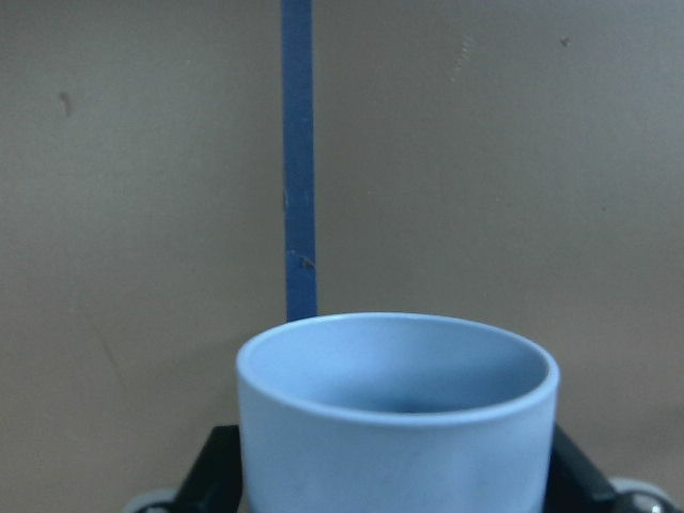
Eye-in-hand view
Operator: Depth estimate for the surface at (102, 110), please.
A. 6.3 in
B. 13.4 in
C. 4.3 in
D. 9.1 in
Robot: A
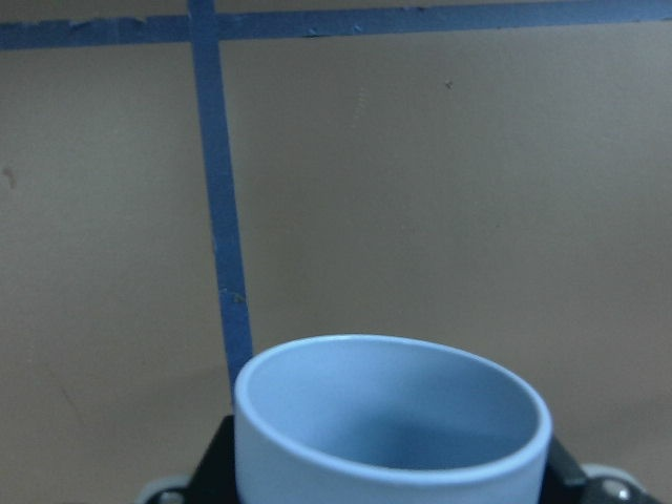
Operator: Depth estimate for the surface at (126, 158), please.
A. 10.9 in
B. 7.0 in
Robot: B
